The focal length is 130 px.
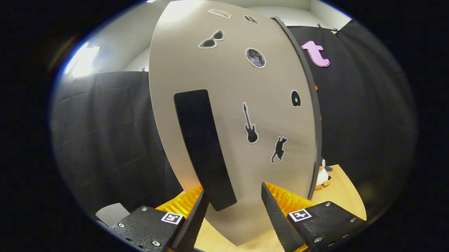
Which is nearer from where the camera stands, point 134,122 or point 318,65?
point 318,65

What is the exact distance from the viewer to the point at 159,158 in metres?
1.038

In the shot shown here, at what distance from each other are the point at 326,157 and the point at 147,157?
1482 millimetres

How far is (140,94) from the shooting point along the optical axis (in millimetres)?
946

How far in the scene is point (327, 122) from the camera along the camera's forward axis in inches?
26.54

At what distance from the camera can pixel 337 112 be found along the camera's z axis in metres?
0.622

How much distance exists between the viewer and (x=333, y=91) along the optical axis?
606 mm

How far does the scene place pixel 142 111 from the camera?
951 millimetres

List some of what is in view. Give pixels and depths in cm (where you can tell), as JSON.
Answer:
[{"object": "shoe cabinet door", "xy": [233, 116]}, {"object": "long black handle", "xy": [201, 147]}, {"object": "small penguin toy", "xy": [323, 175], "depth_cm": 45.9}]

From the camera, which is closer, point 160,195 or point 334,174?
point 334,174

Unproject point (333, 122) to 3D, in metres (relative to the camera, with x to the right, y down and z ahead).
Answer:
(0.761, -0.042, 0.651)

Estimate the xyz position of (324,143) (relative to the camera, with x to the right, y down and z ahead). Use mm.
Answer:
(723, 142, 705)

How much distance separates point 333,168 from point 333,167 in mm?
30

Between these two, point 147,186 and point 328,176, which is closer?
point 328,176

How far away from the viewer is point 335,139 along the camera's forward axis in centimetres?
65.2

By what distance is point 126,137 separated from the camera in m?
0.824

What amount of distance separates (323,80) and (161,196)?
177.2cm

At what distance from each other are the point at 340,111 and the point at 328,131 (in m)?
0.194
